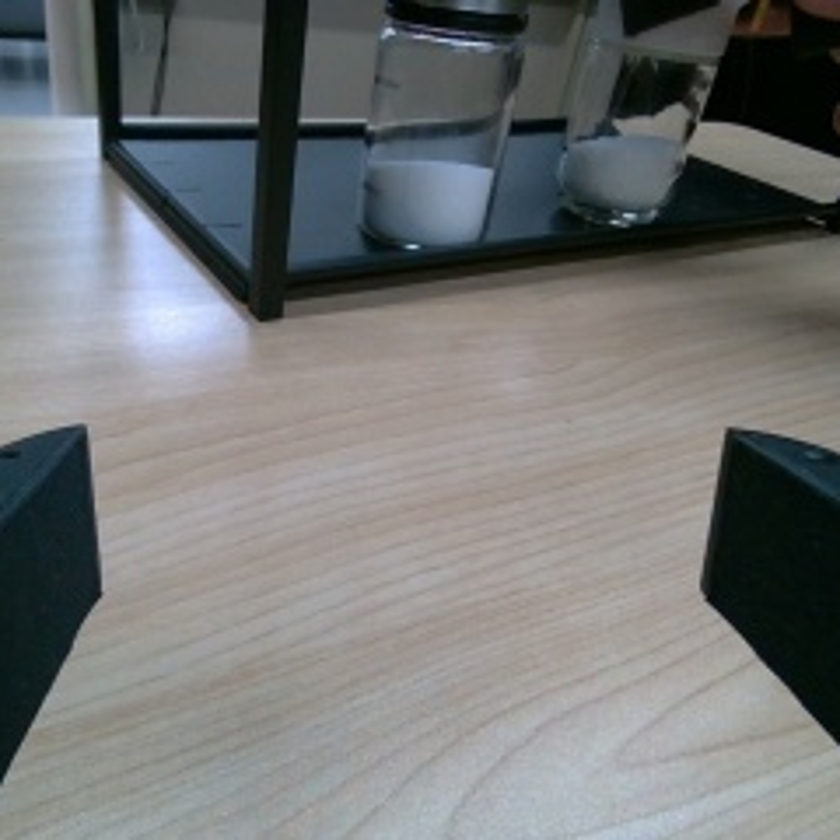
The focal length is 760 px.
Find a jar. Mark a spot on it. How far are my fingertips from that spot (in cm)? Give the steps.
Where the fingertips would meet: pixel (396, 470), depth ≈ 11.4 cm
Jar: pixel (449, 71), depth ≈ 28.3 cm
Ahead = object depth − fingertip depth = 28.3 − 11.4 = 16.9 cm
Right of the fingertips ≈ 3.5 cm
Down from the fingertips ≈ -13.8 cm
Straight-line distance = √(ahead² + right² + down²) = √(16.9² + 3.5² + (-13.8)²) = 22.1 cm
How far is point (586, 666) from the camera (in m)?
0.166
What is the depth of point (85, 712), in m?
0.143
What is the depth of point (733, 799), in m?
0.144
